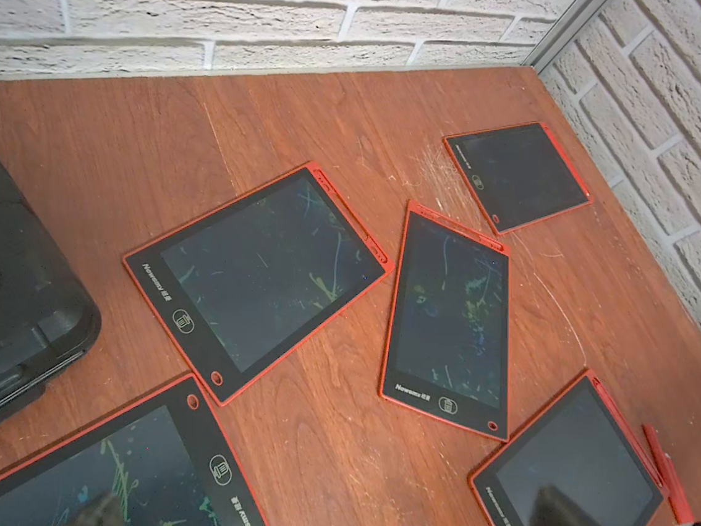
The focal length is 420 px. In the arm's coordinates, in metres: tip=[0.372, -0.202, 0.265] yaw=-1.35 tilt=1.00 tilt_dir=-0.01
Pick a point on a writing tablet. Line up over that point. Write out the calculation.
Writing tablet: pixel (243, 280)
Where the gripper would land: (217, 500)
Gap right in the image ~ 0.002 m
Gap up in the image ~ 0.166 m
Image right, in the arm's axes = (cos(yaw), sin(yaw)) = (cos(-1.35), sin(-1.35)) = (0.219, -0.976)
Image up, in the arm's axes = (-sin(yaw), cos(yaw)) = (0.976, 0.219)
Move = gap right * image right + gap up * image up = 0.002 * (0.219, -0.976) + 0.166 * (0.976, 0.219) = (0.162, 0.034) m
New position = tip + move = (0.372, -0.202) + (0.162, 0.034) = (0.534, -0.168) m
Length of the move = sqrt(0.162**2 + 0.034**2) = 0.166 m
Already lined up (within 0.02 m)? 0.166 >= 0.02, so no
